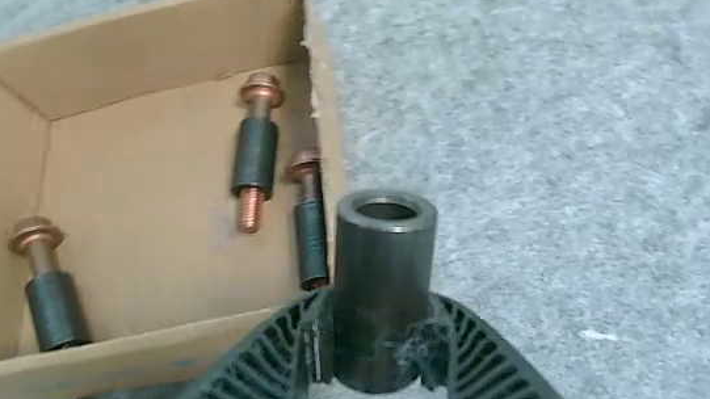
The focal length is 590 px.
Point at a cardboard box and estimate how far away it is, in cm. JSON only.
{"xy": [109, 114], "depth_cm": 30.1}
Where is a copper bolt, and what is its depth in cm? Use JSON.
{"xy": [36, 238], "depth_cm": 25.7}
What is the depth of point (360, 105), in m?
0.28
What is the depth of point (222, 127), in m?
0.29
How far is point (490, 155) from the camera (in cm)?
25.7
